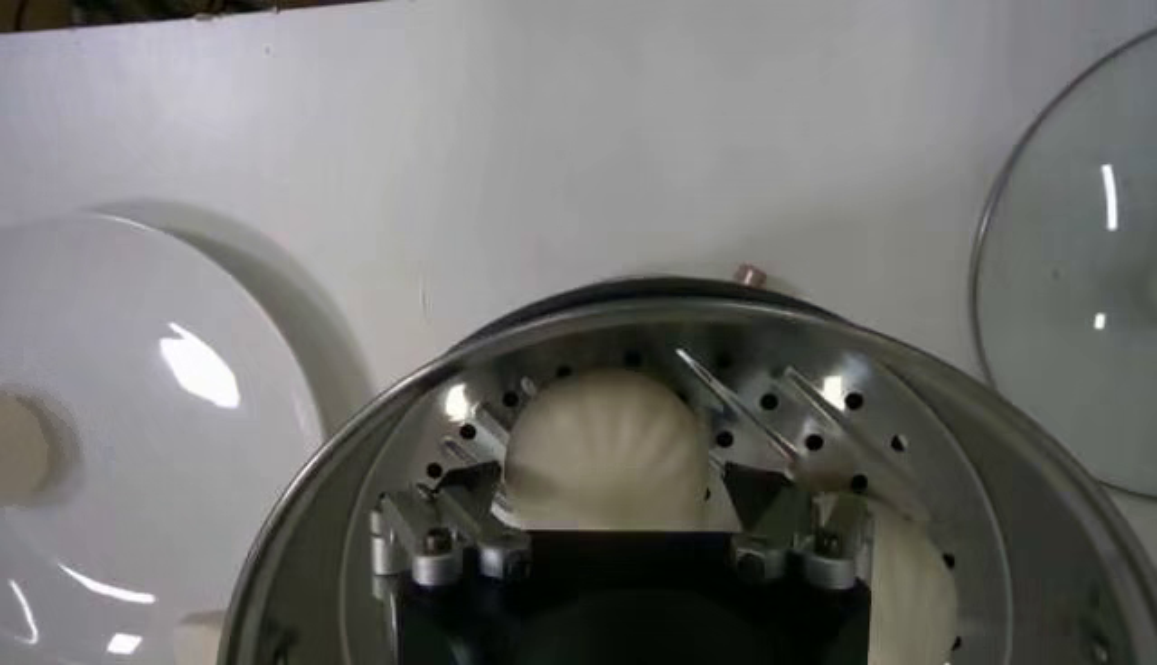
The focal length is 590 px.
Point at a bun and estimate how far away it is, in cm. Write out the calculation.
Location: (602, 447)
Endpoints: (508, 449), (707, 449)
Size in pixels = 707 − 508 = 199 px
Real size ≈ 7.9 cm
Depth = focal length × real size / size in pixels = 590 × 7.9 / 199 = 23.4 cm
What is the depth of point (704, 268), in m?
0.372
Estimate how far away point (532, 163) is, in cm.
36.9
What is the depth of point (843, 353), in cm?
21.9
